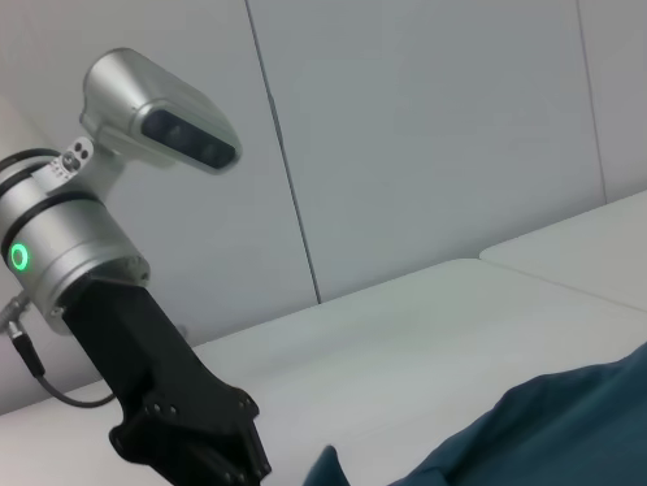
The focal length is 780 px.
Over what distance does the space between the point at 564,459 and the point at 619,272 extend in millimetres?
321

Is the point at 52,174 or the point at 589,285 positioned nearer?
the point at 52,174

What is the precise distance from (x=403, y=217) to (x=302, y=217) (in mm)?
120

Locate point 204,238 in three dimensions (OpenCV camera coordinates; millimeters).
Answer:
(-123, -5, 815)

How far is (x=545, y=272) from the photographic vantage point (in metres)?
0.784

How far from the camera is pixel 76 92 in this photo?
2.452 feet

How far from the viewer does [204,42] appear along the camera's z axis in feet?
2.549

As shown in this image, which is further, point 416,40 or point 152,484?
point 416,40

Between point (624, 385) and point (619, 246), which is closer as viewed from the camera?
point (624, 385)

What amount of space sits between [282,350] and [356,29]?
0.344 metres

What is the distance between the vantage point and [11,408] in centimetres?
77.7

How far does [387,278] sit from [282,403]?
0.287 metres

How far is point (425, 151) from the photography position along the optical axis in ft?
2.886

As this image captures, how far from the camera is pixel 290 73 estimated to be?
81.2 centimetres

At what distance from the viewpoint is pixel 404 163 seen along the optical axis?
34.41 inches

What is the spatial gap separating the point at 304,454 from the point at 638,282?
34.8cm

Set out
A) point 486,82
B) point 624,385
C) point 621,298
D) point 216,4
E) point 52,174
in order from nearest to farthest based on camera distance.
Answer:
point 52,174, point 624,385, point 621,298, point 216,4, point 486,82

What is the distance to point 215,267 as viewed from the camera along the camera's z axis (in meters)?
0.824

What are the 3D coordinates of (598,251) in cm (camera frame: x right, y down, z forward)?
(27.8, 0.8, 80.5)

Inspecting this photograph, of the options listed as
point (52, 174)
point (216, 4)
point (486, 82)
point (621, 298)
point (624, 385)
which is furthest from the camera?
point (486, 82)

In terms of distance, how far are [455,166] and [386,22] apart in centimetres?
18.1

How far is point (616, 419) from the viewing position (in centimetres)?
49.1

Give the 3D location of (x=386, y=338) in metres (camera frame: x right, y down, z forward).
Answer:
(0.057, 0.087, 0.716)
